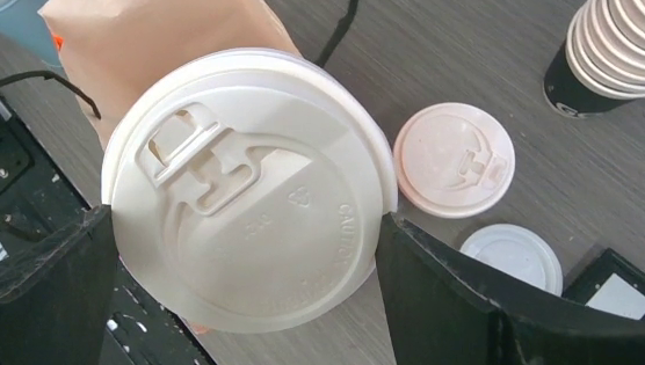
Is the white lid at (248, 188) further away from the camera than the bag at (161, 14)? No
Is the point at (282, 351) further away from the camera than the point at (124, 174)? Yes
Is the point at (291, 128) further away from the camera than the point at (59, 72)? No
